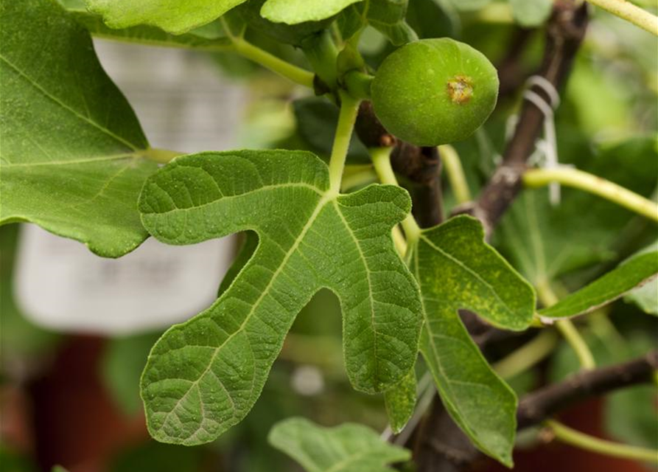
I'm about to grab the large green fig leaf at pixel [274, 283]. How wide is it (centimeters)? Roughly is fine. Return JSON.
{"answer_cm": 8}
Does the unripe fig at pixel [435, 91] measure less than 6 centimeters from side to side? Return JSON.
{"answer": true}
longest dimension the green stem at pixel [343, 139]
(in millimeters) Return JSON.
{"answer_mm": 27}
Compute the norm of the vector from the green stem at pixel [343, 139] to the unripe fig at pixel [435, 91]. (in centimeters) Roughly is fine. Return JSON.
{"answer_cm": 4}
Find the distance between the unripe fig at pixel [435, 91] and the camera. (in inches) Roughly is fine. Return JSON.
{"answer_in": 12}
